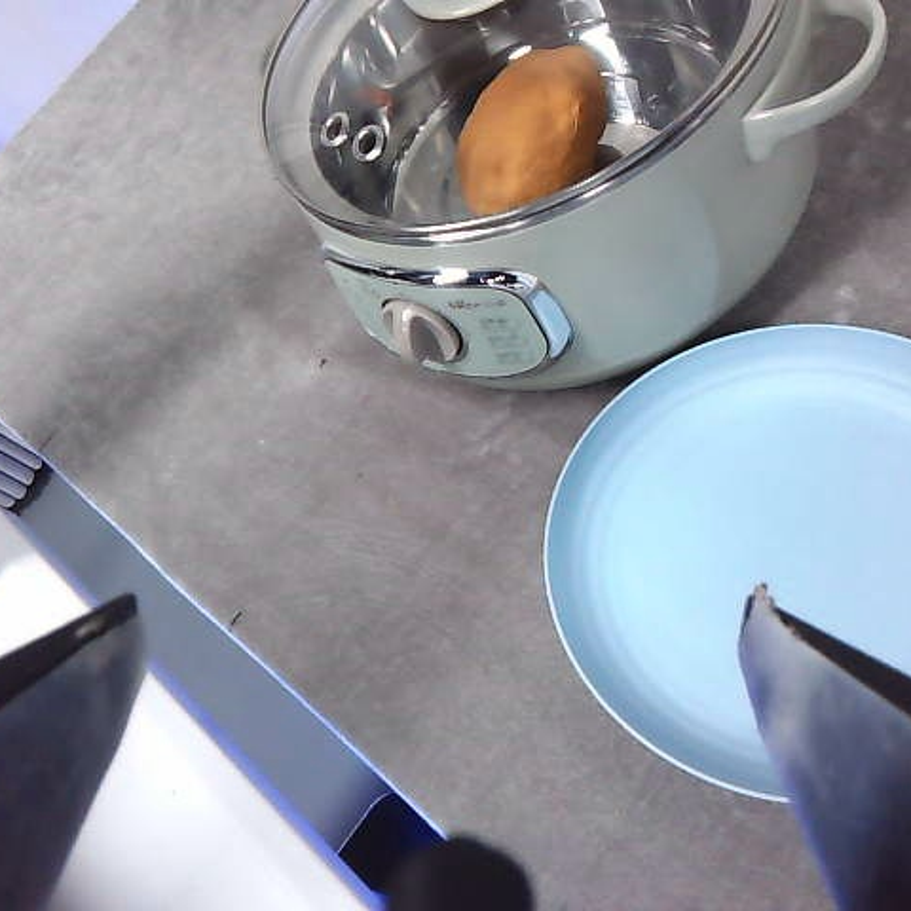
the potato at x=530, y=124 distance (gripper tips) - 31.8 centimetres
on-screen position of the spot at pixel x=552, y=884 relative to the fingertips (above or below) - below
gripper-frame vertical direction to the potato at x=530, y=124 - up
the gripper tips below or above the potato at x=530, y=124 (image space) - below
